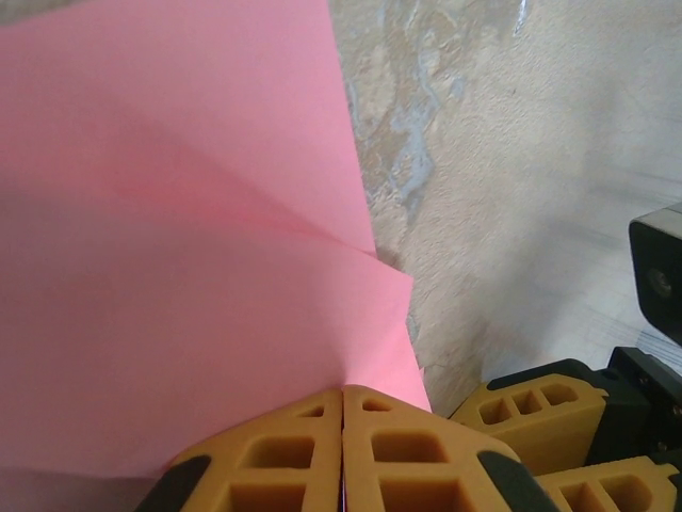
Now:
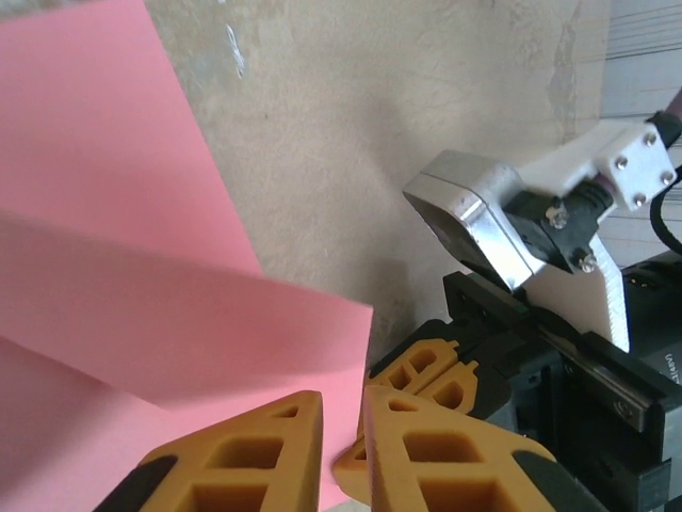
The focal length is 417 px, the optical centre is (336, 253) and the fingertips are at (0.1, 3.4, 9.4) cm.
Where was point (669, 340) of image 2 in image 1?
out of view
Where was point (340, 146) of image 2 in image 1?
[548, 148]
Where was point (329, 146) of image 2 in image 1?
[541, 146]
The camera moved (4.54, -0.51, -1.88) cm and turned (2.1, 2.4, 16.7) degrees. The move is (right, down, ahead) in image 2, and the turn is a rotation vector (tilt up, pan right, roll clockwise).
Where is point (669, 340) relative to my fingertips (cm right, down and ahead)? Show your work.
Same point in image 1: out of view, so can't triangulate
Estimated depth: about 14.8 cm
Right of the camera: about 12.0 cm
Down from the camera: about 3.1 cm
From the fingertips = (right, down, depth) - fingertips = (12.0, 3.1, 14.8) - (0.1, 3.4, 9.4) = (11.9, -0.3, 5.4) cm
Is that point where the fingertips would close? no
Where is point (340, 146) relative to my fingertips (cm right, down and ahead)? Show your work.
Same point in image 1: (548, 148)
Lens distortion: small
With the camera's turn undone = (548, 148) rotated by (-2.1, -2.4, -16.7) degrees = (489, 114)
Disparity in x = 489 - 340 = 149 px
Pixels from centre = 489 - 336 = 153 px
Depth = (focal length * move right - pixels from centre * move ahead) / disparity = (417 * 4.54 - 153 * (-1.88)) / 149 = (1893.18 - (-287.64)) / 149 = 2180.82 / 149 = 14.6 cm
Right of the camera = (x - centre x) * depth / focal length = (340 - 336) * 14.6 / 417 = 0.1 cm
Down from the camera = (y - centre y) * depth / focal length = (146 - 253) * 14.6 / 417 = -3.7 cm
From the fingertips = (right, down, depth) - fingertips = (0.1, -3.7, 14.6) - (0.1, 3.4, 9.4) = (0.0, -7.1, 5.2) cm
Is that point where the fingertips would close? no
